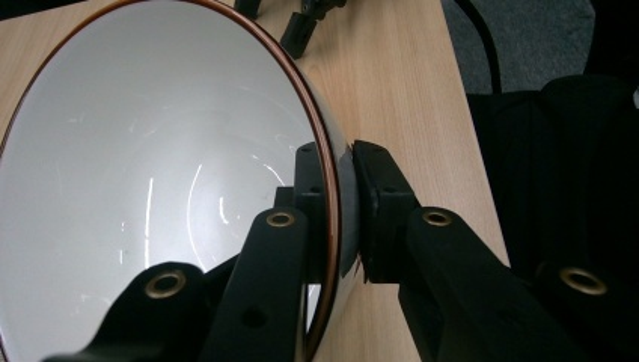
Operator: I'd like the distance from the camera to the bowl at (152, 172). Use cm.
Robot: 18.2 centimetres
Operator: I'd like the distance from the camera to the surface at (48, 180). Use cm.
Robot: 16.5 centimetres
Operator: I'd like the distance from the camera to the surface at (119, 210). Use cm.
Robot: 18.1 centimetres
